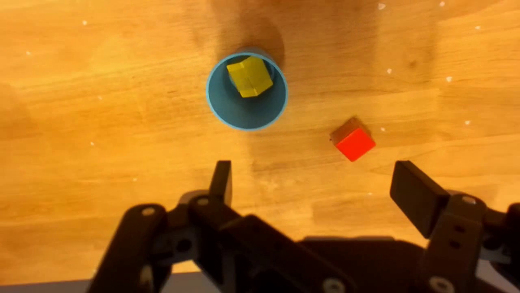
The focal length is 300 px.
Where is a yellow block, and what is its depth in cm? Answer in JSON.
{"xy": [250, 77], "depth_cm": 30.9}
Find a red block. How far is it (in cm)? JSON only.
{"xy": [353, 141], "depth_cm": 36.8}
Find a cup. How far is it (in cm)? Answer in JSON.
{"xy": [245, 117], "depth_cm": 31.9}
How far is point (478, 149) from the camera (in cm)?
40.1
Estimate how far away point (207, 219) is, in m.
0.103
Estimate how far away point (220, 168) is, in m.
0.143
